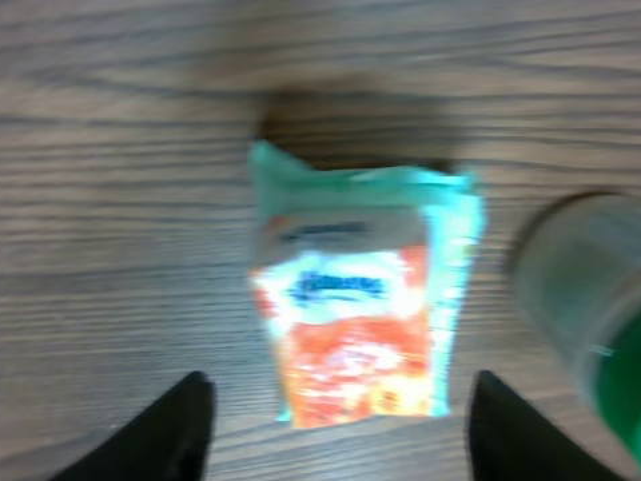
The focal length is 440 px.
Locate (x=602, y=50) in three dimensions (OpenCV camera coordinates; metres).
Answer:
(0.097, -0.065, 0.144)

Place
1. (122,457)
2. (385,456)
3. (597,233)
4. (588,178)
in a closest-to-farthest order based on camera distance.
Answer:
1. (122,457)
2. (597,233)
3. (588,178)
4. (385,456)

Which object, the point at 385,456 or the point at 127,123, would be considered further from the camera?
the point at 385,456

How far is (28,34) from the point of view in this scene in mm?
134

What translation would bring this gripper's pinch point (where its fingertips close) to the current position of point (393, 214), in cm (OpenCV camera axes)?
(1.9, -4.2, 3.1)

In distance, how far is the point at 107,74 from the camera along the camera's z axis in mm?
140

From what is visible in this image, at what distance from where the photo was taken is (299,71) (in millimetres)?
143

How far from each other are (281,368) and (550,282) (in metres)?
0.099

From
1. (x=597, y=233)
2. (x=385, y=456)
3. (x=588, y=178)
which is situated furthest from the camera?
(x=385, y=456)

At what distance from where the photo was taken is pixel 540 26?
0.140 metres

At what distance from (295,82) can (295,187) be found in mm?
36

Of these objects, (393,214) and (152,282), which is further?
(152,282)

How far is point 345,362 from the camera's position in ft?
0.444

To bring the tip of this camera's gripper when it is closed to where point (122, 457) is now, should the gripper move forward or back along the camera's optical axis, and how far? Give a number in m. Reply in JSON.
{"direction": "back", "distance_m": 0.035}

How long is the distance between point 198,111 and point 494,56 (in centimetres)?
10.1

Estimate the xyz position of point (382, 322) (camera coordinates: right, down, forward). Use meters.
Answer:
(0.018, 0.024, 0.128)

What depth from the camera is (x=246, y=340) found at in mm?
194

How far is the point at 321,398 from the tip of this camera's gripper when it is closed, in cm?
5.2

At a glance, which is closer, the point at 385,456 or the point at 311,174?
the point at 311,174

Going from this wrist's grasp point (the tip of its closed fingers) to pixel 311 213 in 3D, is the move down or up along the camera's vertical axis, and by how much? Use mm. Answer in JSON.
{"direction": "up", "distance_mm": 42}

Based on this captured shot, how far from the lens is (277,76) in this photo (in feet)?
0.470

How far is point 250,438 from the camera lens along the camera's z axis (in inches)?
8.83

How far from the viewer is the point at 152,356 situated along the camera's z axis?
7.68 inches

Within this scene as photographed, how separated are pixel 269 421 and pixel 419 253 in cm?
14.5

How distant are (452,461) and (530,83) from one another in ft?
0.672

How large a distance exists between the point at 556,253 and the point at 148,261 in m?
0.154

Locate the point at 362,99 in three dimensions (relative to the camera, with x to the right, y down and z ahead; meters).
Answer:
(0.014, -0.048, 0.148)
